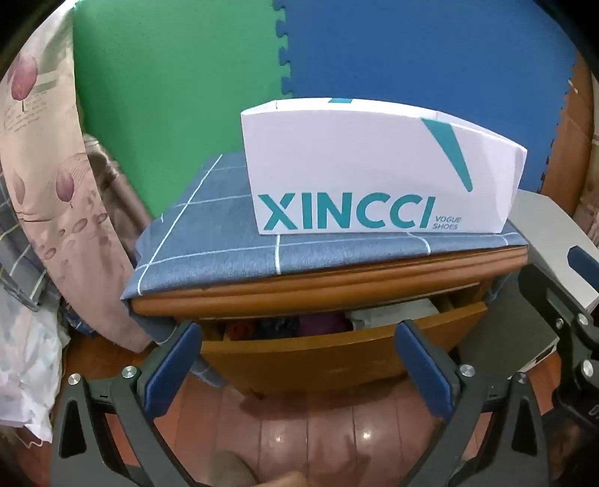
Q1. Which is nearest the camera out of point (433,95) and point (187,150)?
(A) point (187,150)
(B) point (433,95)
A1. B

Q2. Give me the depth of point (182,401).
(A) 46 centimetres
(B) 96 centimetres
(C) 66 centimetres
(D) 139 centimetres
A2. A

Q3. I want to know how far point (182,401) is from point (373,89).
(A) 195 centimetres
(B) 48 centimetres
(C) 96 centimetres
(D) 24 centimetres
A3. C

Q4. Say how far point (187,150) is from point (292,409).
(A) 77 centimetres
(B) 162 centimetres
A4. A

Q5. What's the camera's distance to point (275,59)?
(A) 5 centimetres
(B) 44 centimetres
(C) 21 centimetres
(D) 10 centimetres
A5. B

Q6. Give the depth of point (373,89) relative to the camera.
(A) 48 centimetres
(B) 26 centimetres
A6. A

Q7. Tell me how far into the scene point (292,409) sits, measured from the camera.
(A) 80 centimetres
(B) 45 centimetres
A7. B

